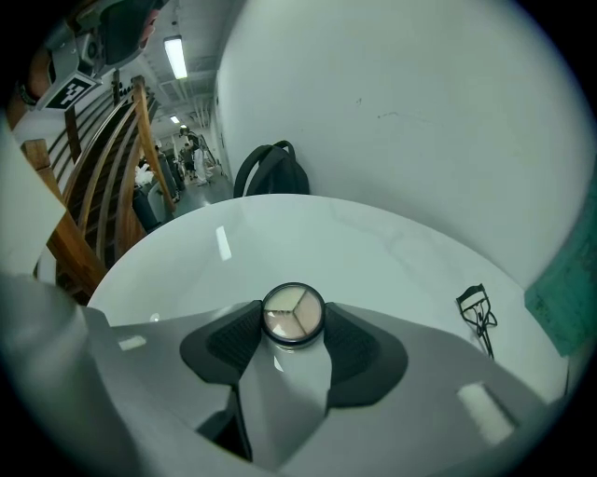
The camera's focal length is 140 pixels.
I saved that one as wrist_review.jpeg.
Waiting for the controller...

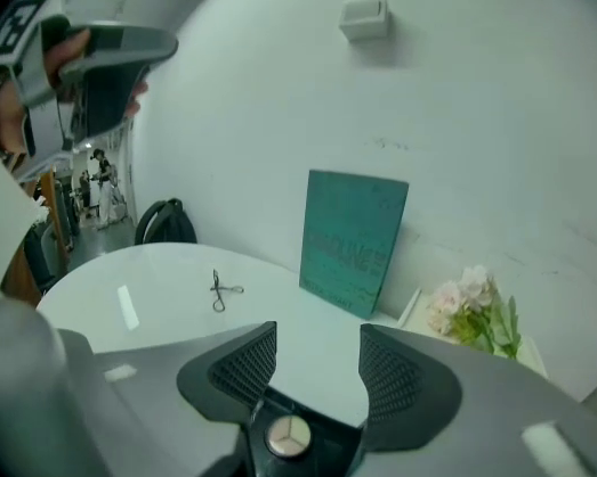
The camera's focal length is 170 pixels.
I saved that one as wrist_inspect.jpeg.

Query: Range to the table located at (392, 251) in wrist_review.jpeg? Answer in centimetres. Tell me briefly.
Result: 16.7 centimeters, roughly.
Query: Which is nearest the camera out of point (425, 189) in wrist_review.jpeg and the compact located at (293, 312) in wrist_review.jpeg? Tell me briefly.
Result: Looks like the compact located at (293, 312) in wrist_review.jpeg.
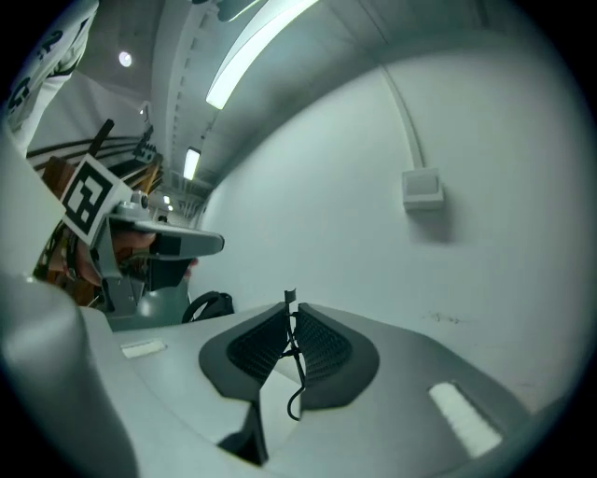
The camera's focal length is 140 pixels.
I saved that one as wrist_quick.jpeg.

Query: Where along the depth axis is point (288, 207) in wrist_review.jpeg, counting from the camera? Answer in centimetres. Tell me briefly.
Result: 26.8 centimeters or so.
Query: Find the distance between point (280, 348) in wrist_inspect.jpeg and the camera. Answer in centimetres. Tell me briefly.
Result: Depth: 24.4 centimeters.
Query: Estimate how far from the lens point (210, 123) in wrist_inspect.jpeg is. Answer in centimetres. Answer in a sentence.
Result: Its depth is about 53.7 centimeters.
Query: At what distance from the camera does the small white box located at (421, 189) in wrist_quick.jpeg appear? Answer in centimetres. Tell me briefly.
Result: 22.7 centimeters from the camera.
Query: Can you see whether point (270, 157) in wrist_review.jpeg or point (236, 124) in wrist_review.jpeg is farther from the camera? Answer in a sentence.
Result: Point (236, 124) in wrist_review.jpeg sits farther back.
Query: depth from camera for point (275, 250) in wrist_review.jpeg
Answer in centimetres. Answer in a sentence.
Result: It's about 17.8 centimeters away.
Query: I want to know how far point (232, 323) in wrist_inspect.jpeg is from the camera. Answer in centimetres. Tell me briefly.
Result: Somewhere near 28.5 centimeters.
